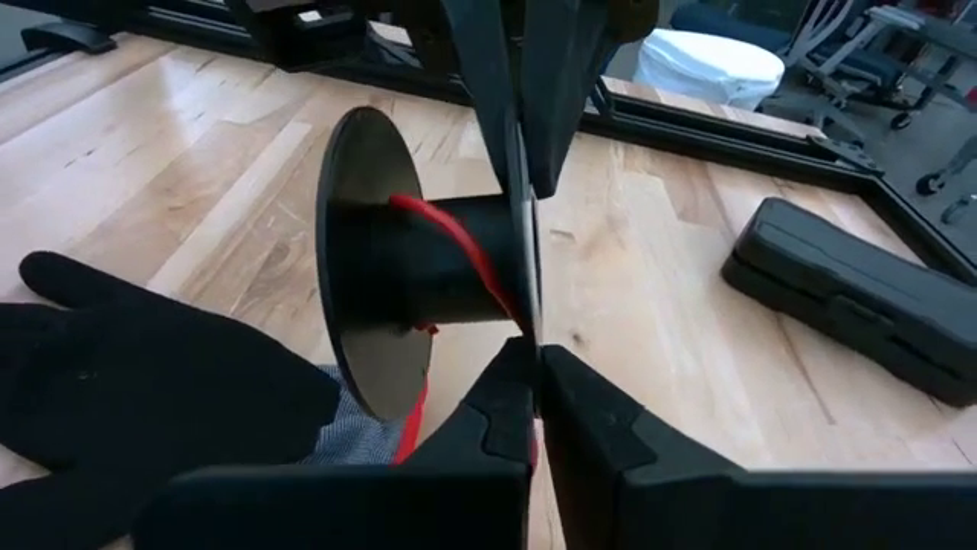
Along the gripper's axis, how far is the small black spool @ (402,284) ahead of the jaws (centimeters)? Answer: 1.3 centimeters
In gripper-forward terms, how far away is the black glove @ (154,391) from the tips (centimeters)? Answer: 6.3 centimeters
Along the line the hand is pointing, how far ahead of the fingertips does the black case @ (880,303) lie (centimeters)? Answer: 16.8 centimeters
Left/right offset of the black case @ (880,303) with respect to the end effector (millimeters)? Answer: right: 218 millimeters
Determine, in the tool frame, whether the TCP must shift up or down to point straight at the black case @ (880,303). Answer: down
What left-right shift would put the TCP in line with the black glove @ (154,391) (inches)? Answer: left: 5.4 inches
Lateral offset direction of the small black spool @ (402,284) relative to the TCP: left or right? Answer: left
